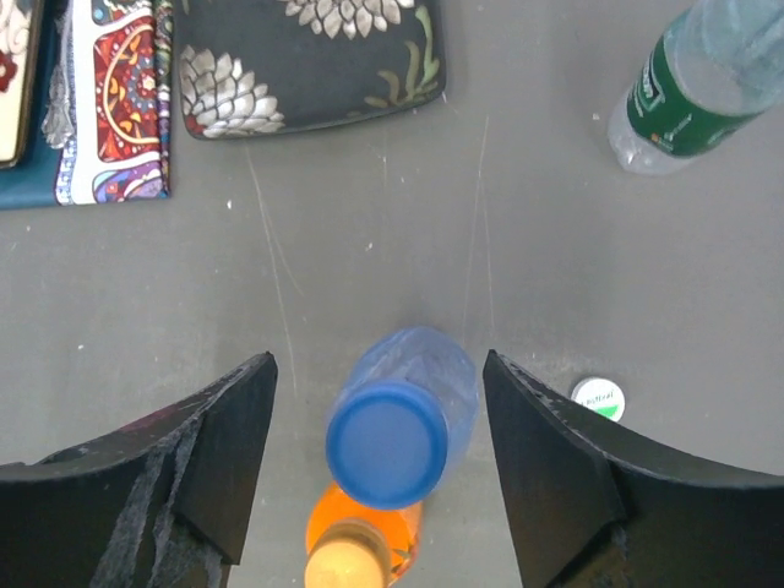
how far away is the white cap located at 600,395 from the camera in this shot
13 inches
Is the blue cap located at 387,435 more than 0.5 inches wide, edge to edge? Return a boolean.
True
